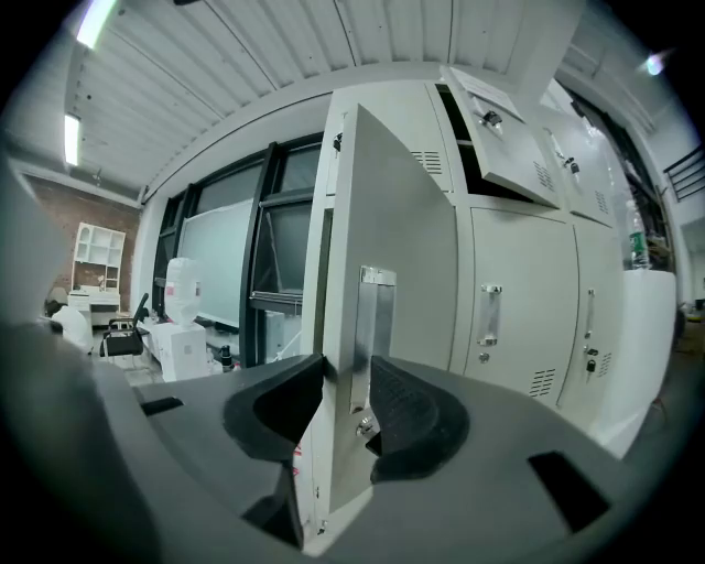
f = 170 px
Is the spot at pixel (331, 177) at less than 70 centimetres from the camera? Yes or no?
yes
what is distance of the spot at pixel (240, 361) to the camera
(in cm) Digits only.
114.8
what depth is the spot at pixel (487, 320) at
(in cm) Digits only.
24.0
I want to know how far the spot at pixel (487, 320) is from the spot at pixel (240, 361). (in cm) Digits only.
160.0
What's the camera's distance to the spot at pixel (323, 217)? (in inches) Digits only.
13.1
